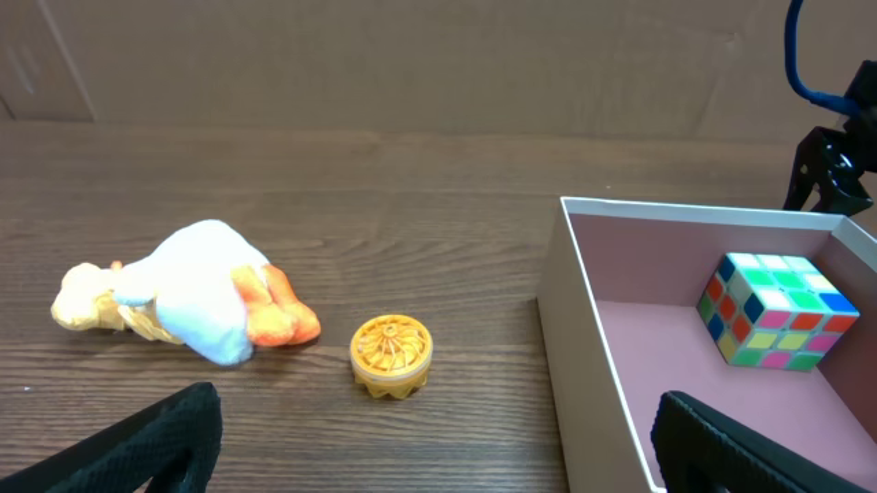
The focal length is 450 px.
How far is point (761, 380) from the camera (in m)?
0.295
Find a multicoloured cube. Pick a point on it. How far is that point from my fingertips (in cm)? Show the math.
Where the fingertips would meet: pixel (436, 406), depth ≈ 9.5 cm
Multicoloured cube: pixel (777, 315), depth ≈ 27.3 cm
Ahead = object depth − fingertip depth = 27.3 − 9.5 = 17.8 cm
Right of the fingertips ≈ 21.0 cm
Down from the fingertips ≈ 0.8 cm
Distance = √(ahead² + right² + down²) = √(17.8² + 21.0² + 0.8²) = 27.5 cm
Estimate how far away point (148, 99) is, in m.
0.569
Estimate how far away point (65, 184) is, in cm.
46.1
